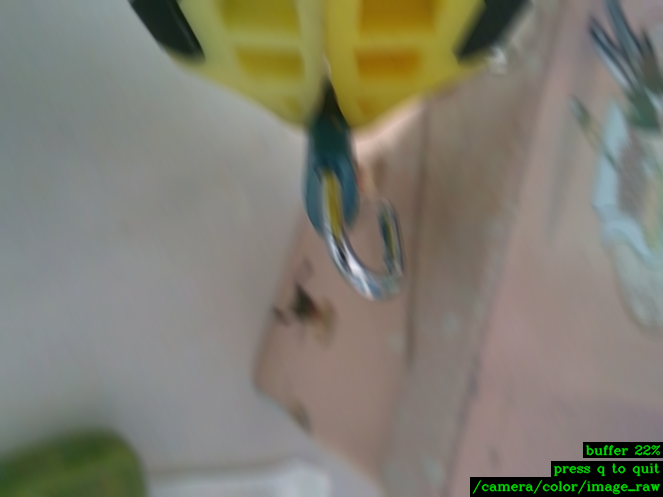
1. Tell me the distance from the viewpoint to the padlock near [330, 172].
about 8.2 cm
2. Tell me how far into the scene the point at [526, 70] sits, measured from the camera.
about 8.9 cm
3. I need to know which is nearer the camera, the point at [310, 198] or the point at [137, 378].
the point at [310, 198]
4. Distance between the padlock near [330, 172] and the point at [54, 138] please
about 8.0 cm
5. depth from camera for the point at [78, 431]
about 11.6 cm
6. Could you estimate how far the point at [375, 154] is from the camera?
about 12.4 cm
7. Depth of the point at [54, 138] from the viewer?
about 10.8 cm
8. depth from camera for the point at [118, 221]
about 11.9 cm
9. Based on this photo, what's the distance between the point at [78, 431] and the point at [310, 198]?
about 9.8 cm
